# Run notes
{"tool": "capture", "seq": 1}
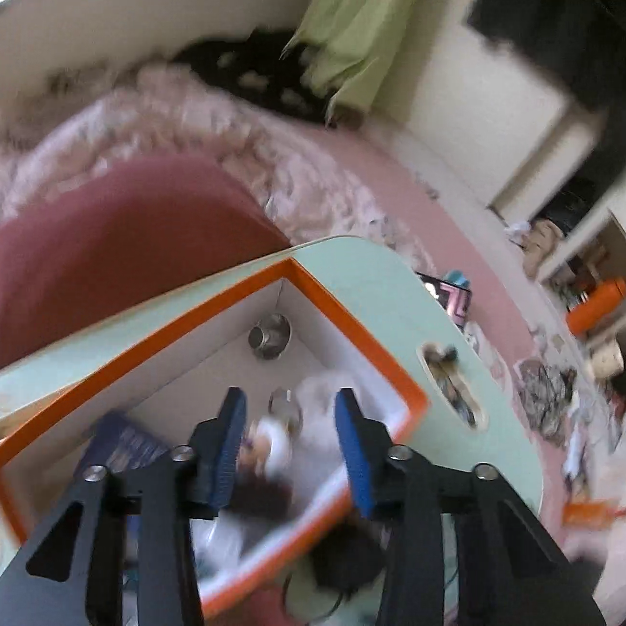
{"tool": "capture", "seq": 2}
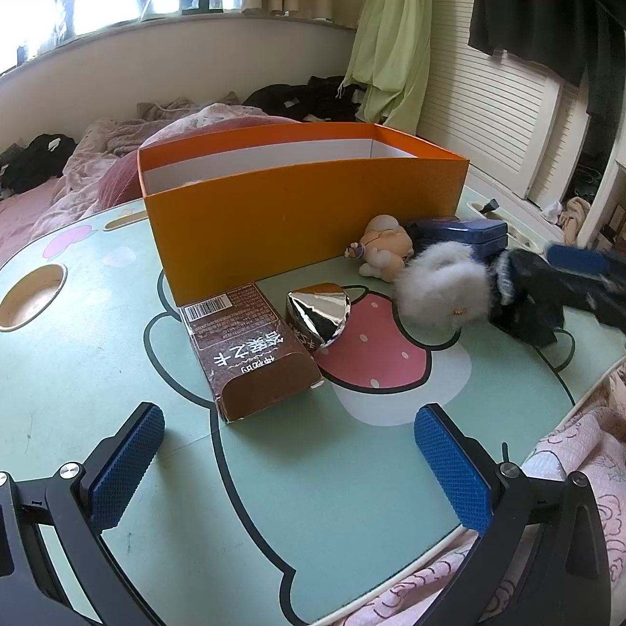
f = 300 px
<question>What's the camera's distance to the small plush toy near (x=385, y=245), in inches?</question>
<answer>~6.3in</answer>
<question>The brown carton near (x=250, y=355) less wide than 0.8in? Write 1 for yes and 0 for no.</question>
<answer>0</answer>
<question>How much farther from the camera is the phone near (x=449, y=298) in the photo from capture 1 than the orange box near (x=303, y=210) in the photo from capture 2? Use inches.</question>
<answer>12.7in</answer>
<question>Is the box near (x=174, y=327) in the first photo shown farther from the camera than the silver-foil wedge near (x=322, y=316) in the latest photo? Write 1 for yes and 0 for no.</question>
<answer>1</answer>
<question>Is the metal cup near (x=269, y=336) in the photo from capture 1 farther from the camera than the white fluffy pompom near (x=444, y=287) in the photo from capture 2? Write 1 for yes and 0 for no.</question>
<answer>1</answer>
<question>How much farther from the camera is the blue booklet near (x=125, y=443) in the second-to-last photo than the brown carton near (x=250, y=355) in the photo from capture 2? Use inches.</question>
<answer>1.5in</answer>
